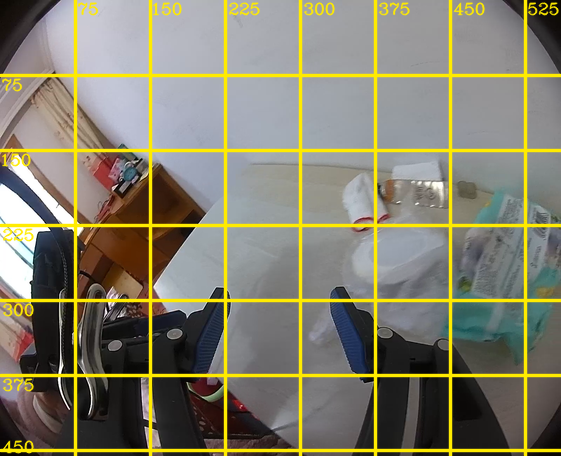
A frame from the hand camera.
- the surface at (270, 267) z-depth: 31 centimeters
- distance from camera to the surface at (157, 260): 180 centimeters
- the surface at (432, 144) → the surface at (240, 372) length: 39 centimeters
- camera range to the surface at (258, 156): 50 centimeters
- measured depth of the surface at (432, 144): 22 centimeters
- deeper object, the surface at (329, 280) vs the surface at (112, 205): the surface at (112, 205)
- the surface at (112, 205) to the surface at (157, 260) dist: 69 centimeters
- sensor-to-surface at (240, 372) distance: 23 centimeters
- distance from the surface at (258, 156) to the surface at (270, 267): 31 centimeters
